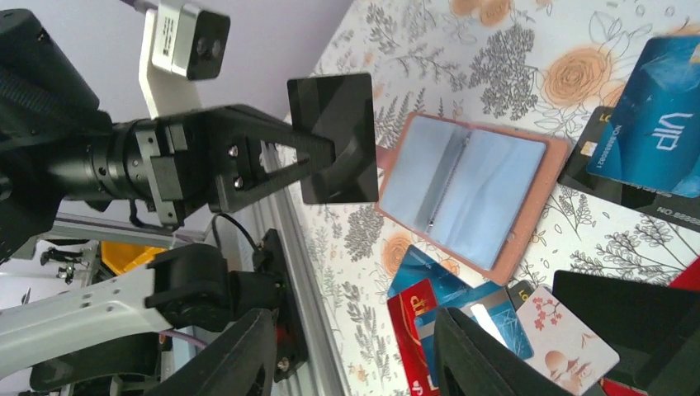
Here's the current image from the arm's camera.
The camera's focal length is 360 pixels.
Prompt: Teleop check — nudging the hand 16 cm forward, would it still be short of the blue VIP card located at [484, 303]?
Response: No

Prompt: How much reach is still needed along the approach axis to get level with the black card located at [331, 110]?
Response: About 15.8 cm

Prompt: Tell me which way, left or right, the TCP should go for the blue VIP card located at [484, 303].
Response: Right

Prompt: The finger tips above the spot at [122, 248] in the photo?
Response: No

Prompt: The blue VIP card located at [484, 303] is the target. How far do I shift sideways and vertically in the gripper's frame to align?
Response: 9.0 cm to the right, 10.2 cm down

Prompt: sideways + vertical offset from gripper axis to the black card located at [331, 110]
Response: 1.9 cm to the left, 2.6 cm up

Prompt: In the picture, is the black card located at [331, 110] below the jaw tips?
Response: No

